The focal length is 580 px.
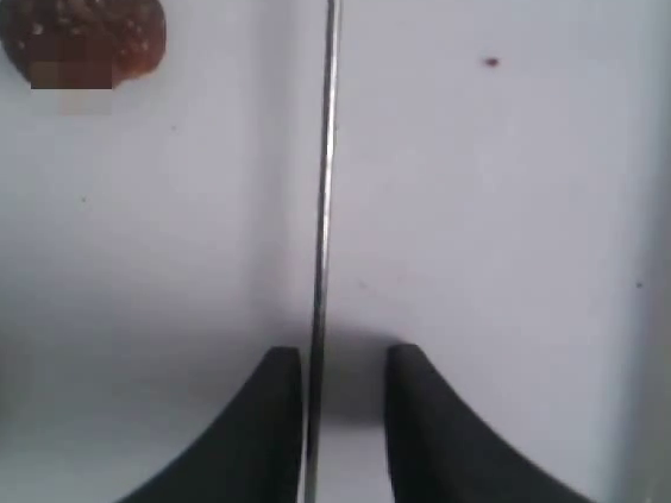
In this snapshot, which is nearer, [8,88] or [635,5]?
[635,5]

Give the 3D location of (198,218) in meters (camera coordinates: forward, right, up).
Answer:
(0.120, -0.028, 0.007)

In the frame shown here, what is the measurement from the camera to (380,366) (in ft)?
0.400

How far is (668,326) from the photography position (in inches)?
4.39

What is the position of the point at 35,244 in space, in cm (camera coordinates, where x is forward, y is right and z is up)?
(12.8, -6.5, 0.2)

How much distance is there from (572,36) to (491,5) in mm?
15

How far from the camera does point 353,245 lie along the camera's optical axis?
0.382ft

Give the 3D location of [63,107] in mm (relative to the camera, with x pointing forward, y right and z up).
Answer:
(119, -55, 29)

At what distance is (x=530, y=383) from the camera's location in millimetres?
118

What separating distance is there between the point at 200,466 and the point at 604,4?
0.097 m

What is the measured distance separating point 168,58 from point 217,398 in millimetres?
72

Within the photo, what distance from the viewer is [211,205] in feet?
0.392

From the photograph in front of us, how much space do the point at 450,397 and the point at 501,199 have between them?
0.126 ft

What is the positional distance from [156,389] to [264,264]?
39 mm

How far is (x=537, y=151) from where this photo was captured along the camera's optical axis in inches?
4.20

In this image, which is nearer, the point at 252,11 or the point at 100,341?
the point at 252,11

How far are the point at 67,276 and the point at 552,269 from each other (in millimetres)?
101

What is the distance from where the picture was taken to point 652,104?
10.2 centimetres

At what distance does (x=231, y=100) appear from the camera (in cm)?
11.3

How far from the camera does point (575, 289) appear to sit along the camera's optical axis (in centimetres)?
11.2

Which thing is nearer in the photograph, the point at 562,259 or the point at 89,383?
the point at 562,259
